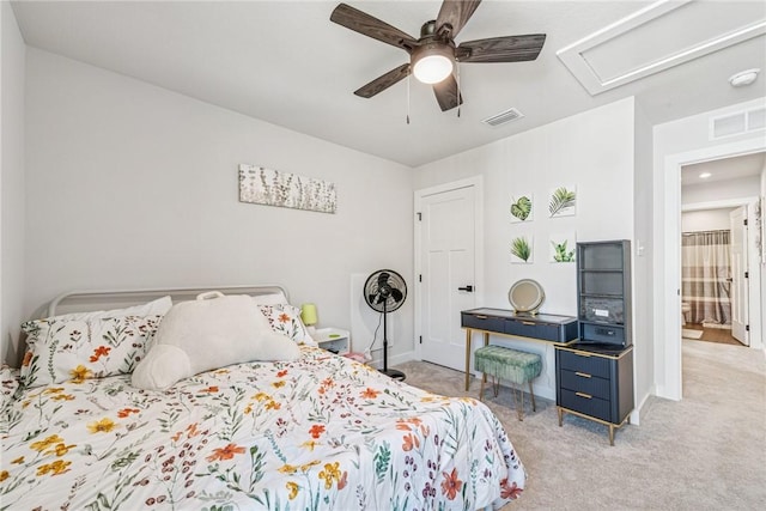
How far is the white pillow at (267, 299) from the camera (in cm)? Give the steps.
Endpoints: (254, 300), (286, 297)
Real size ≈ 26.3 cm
Size in the image = √((286 - 254)² + (300 - 297)²) = 32 px
Focal length ≈ 330 px
Distance = focal length × real size / size in the image = 330 × 26.3 / 32 = 271.2 cm
